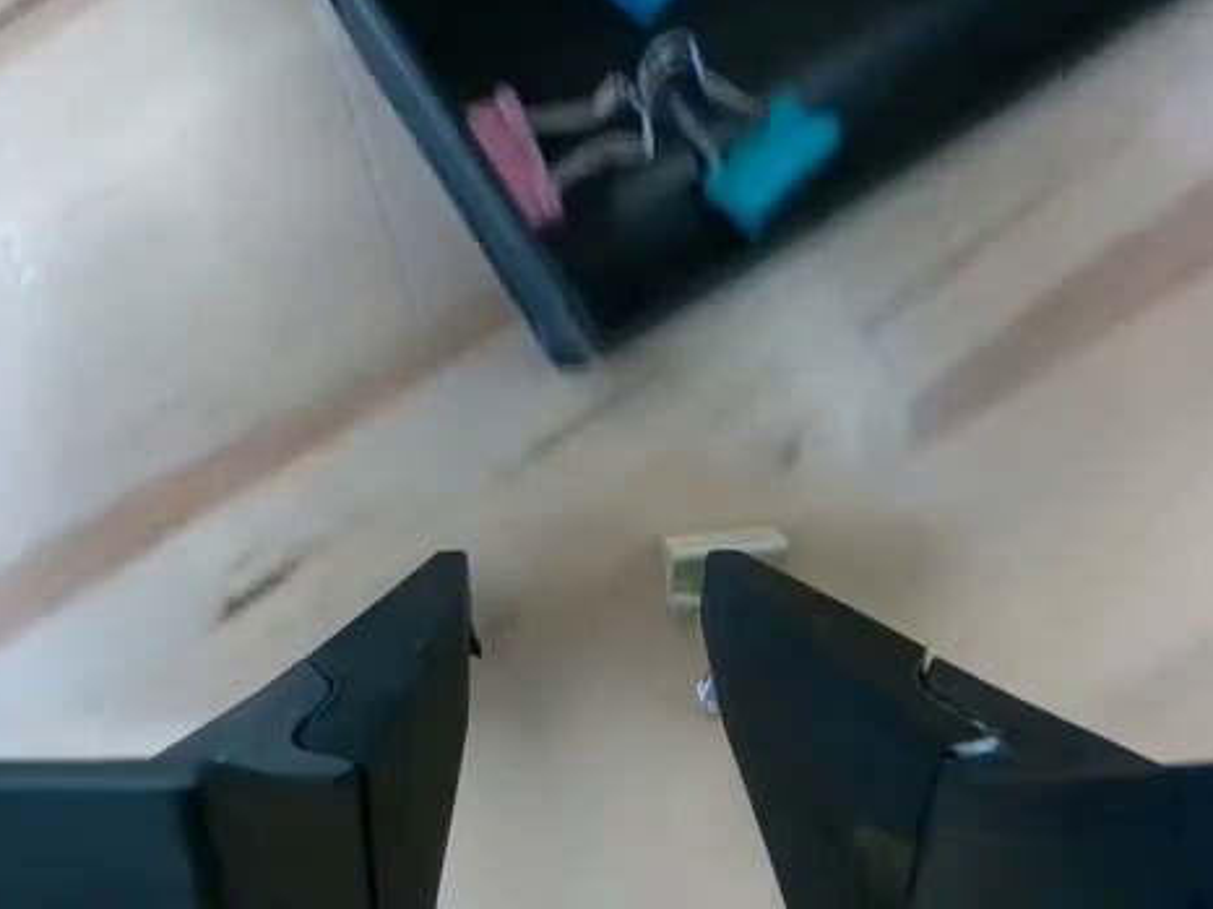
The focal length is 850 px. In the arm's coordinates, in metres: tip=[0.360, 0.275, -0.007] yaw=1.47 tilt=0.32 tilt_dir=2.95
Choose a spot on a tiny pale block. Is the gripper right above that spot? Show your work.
Tiny pale block: pixel (685, 550)
Spot straight below the gripper: (600, 588)
Error right in the picture ≈ 0.012 m
Error up in the picture ≈ 0.005 m
Picture right, in the arm's axes = (cos(yaw), sin(yaw)) = (cos(1.47), sin(1.47)) = (0.101, 0.995)
Picture up, in the arm's axes = (-sin(yaw), cos(yaw)) = (-0.995, 0.101)
Move = error right · picture right + error up · picture up = 0.012 · (0.101, 0.995) + 0.005 · (-0.995, 0.101) = (-0.004, 0.012) m
Goal = tip + move = (0.360, 0.275) + (-0.004, 0.012) = (0.356, 0.287) m
Length of the move = √((-0.004)² + 0.012²) = 0.013 m
Lined up (within 0.02 m)? 0.013 < 0.02, so yes
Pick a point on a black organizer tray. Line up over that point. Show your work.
Black organizer tray: pixel (834, 186)
Spot straight below the gripper: (600, 588)
Error right in the picture ≈ 0.029 m
Error up in the picture ≈ 0.052 m
Picture right, in the arm's axes = (cos(yaw), sin(yaw)) = (cos(1.47), sin(1.47)) = (0.101, 0.995)
Picture up, in the arm's axes = (-sin(yaw), cos(yaw)) = (-0.995, 0.101)
Move = error right · picture right + error up · picture up = 0.029 · (0.101, 0.995) + 0.052 · (-0.995, 0.101) = (-0.049, 0.034) m
Goal = tip + move = (0.360, 0.275) + (-0.049, 0.034) = (0.311, 0.309) m
Length of the move = √((-0.049)² + 0.034²) = 0.060 m
Lined up to begin with (within 0.02 m)? 0.060 ≥ 0.02, so no
